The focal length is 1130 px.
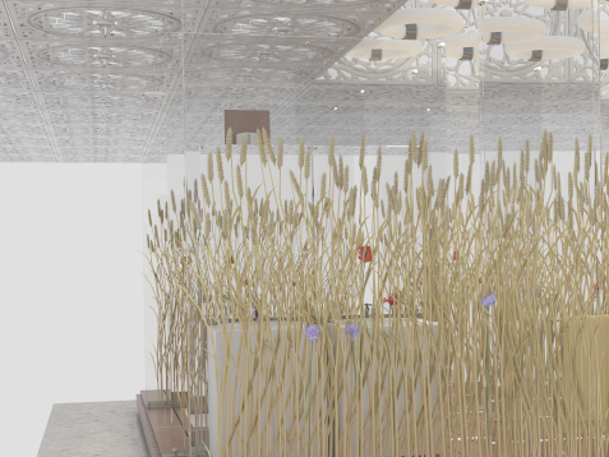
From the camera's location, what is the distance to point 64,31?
7.98 m

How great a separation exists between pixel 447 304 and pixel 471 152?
2.14 ft

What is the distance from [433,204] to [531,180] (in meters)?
0.46

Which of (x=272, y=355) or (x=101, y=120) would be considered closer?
(x=272, y=355)

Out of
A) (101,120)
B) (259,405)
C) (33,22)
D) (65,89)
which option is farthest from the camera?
(101,120)

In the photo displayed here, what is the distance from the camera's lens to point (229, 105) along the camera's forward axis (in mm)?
4609

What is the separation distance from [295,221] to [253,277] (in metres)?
0.29

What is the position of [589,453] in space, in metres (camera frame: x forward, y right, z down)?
(4.83, 1.24, 0.98)

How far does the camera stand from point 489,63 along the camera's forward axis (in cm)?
481

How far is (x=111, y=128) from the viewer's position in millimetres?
13568

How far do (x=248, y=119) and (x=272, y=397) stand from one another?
1132 mm

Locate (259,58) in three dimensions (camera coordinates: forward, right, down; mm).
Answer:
(4637, -178, -690)

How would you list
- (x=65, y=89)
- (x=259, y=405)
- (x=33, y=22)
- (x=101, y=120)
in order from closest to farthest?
1. (x=259, y=405)
2. (x=33, y=22)
3. (x=65, y=89)
4. (x=101, y=120)

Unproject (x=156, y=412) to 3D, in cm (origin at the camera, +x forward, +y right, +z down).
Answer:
(908, -118, 147)

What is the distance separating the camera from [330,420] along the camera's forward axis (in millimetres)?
4639

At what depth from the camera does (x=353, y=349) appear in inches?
184

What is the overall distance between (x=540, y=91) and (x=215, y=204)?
4.88ft

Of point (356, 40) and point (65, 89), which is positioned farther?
point (65, 89)

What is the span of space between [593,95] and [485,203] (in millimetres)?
689

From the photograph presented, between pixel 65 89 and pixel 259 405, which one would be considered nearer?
pixel 259 405

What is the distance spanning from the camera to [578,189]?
4.86 metres

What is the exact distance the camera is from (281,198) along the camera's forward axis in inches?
182

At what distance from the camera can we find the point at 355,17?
4712mm
